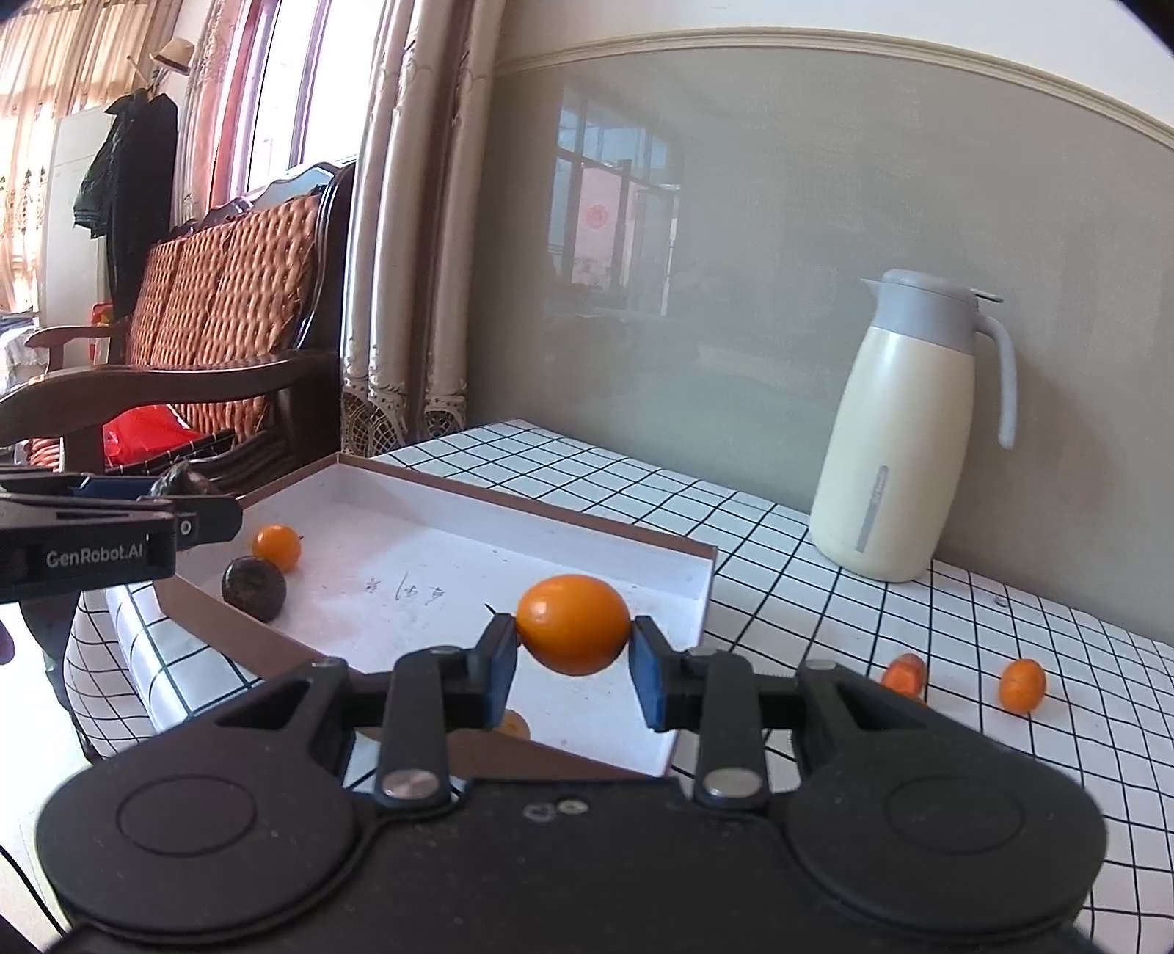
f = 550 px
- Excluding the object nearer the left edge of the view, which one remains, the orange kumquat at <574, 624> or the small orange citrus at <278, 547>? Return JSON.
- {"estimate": "the orange kumquat"}
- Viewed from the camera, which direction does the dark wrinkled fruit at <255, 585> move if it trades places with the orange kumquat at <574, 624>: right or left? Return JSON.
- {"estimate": "right"}
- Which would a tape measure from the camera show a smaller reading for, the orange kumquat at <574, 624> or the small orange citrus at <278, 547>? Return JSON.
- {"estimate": "the orange kumquat"}
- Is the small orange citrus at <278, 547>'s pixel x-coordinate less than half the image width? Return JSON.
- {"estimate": "yes"}
